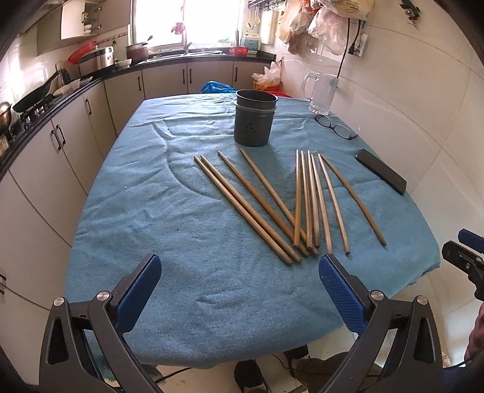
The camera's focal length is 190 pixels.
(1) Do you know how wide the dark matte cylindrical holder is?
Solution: 7.3 centimeters
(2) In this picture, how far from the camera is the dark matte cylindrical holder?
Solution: 32.0 centimeters
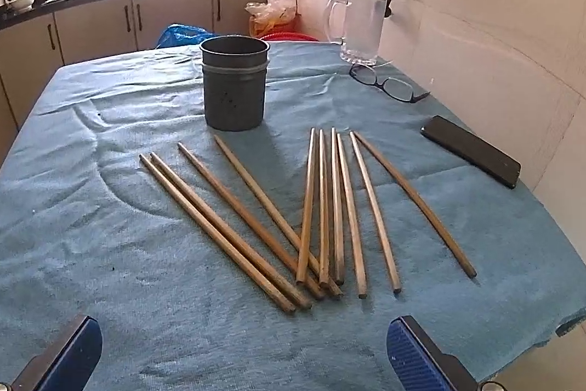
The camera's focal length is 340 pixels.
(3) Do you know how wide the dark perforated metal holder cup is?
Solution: 7.3 centimeters
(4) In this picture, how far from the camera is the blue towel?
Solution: 21.8 centimeters
